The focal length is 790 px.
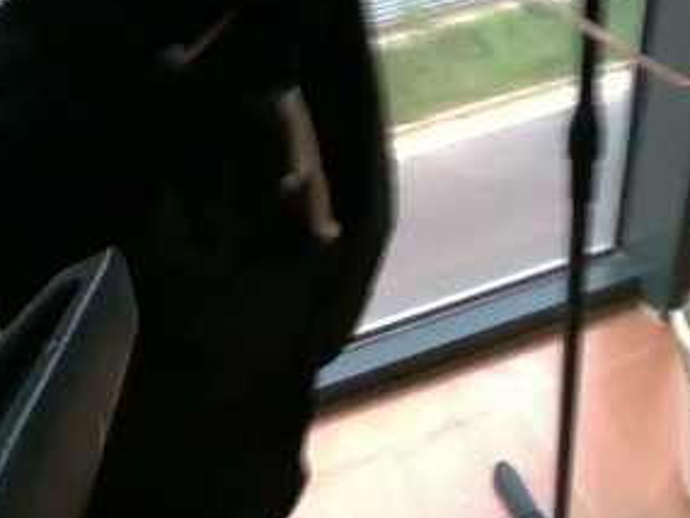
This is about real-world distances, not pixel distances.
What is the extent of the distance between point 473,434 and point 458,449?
0.041m

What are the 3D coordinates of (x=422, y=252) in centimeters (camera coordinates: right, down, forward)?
(14.7, -1.1, 149.9)

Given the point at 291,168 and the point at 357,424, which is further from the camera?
the point at 357,424

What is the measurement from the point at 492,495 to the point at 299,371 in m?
0.814

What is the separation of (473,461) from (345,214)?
33.08 inches

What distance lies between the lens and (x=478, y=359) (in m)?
1.558

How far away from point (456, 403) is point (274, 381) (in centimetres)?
92.6

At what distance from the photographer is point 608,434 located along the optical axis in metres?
1.391

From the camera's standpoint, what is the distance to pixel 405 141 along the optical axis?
133.7cm

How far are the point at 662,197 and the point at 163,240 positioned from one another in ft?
3.916

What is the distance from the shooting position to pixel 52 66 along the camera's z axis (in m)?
0.414

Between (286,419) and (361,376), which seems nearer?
(286,419)

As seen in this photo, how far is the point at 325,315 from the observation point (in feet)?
2.198

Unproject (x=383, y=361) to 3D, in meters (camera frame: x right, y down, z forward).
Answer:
(0.074, 0.197, 1.499)

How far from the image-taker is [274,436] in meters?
0.635

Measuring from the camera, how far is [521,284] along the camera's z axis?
1618 millimetres

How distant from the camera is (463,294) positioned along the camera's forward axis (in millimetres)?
1599

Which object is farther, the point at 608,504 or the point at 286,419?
the point at 608,504

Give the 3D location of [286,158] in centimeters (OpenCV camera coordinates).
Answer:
(-4.1, -7.2, 57.6)

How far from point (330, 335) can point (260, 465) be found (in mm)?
127

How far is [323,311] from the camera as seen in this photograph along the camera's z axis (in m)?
0.664
